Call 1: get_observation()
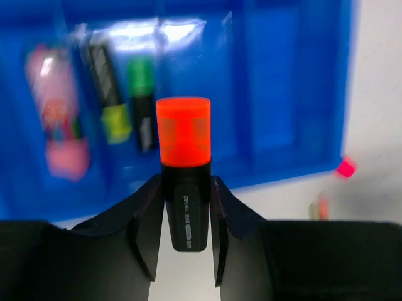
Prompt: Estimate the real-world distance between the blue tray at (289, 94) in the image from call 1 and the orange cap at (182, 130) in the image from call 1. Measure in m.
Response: Approx. 0.248 m

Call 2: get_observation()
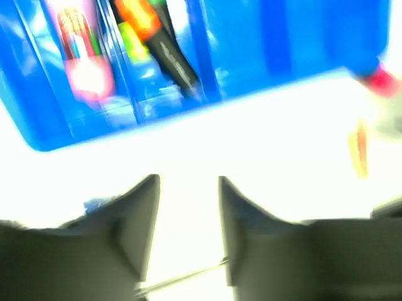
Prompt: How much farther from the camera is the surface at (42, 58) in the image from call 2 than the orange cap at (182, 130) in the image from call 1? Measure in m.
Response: 0.132 m

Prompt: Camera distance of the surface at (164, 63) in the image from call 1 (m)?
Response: Approx. 0.277 m

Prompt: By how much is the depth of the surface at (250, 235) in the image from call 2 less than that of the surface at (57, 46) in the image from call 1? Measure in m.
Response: 0.135 m

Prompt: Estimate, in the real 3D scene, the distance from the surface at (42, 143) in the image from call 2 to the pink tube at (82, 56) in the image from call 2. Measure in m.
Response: Approx. 0.085 m

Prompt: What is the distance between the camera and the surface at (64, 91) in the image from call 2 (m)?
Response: Approx. 0.263 m

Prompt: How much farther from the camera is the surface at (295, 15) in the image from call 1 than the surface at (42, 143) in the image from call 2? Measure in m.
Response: 0.080 m

